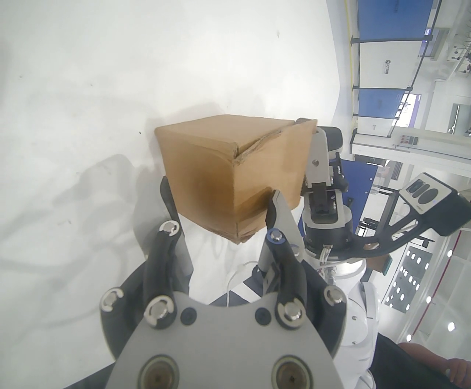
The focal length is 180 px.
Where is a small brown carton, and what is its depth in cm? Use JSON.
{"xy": [205, 158], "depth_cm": 10.7}
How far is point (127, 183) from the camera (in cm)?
13.2
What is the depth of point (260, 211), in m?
0.13
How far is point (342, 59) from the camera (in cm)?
288.3
